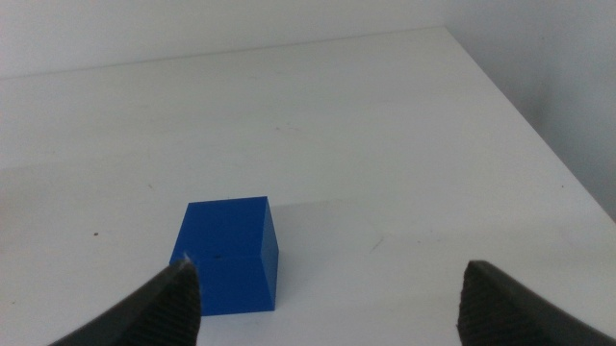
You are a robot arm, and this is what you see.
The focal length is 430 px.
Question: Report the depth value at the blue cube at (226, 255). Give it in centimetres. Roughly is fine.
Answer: 24 centimetres

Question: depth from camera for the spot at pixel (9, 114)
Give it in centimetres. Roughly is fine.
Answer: 53 centimetres

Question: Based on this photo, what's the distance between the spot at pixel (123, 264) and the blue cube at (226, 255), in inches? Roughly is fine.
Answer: 5 inches

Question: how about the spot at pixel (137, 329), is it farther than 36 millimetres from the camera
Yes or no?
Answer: Yes

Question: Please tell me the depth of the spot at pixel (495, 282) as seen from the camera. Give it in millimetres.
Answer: 101 millimetres

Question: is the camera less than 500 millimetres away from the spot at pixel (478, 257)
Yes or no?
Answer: Yes

